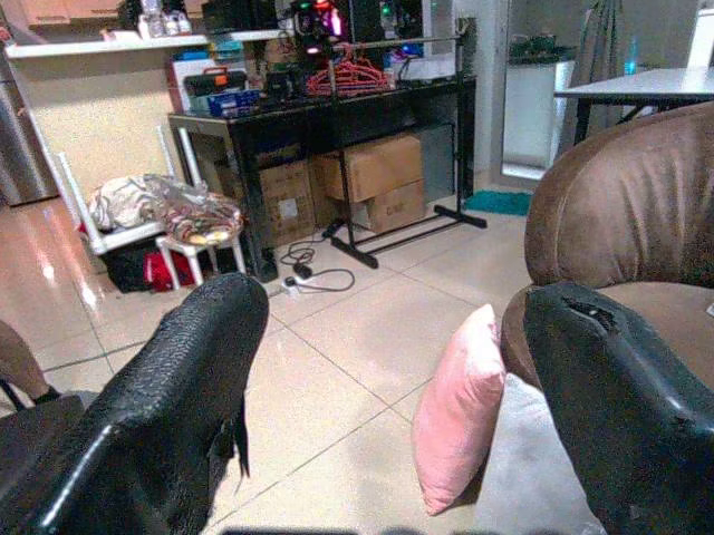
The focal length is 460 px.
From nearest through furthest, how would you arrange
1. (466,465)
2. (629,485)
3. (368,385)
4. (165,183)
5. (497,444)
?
(629,485)
(497,444)
(466,465)
(368,385)
(165,183)

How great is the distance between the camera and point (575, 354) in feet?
0.270

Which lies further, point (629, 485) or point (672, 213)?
point (672, 213)

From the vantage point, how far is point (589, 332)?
0.078m

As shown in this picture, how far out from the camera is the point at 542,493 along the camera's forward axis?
0.633 metres

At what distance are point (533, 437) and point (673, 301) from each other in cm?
45.8

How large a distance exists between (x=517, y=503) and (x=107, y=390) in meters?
0.730

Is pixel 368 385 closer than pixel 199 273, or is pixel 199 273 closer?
pixel 368 385

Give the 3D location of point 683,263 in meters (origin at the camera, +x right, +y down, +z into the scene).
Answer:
(0.668, -0.005, 0.958)

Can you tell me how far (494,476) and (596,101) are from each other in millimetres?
1066

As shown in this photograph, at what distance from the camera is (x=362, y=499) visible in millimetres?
1014

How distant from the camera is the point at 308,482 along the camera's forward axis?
1.069 meters

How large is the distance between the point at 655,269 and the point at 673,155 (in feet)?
0.779

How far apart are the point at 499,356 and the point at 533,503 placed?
0.962 feet

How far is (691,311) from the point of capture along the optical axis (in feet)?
2.802

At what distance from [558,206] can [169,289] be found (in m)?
1.626

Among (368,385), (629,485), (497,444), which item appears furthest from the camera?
(368,385)

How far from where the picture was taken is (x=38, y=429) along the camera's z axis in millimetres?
874

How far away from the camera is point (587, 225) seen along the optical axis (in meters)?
0.941

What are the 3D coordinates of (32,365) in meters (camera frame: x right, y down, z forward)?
(-0.904, 0.270, 1.235)

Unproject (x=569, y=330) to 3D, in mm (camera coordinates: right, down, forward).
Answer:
(38, 12, 84)

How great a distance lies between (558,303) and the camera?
8.8 centimetres

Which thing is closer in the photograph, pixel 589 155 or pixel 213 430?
pixel 213 430
